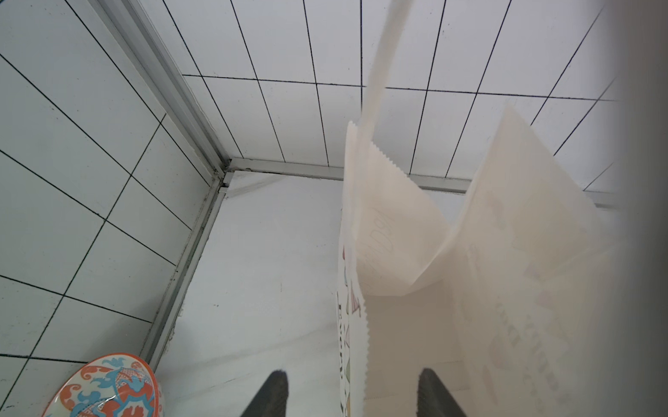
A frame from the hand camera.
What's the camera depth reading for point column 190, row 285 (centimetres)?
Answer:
~38.1 cm
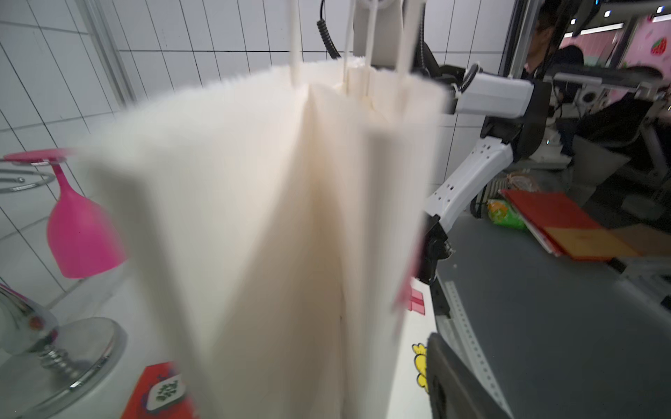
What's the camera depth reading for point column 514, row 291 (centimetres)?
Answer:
~49.4 cm
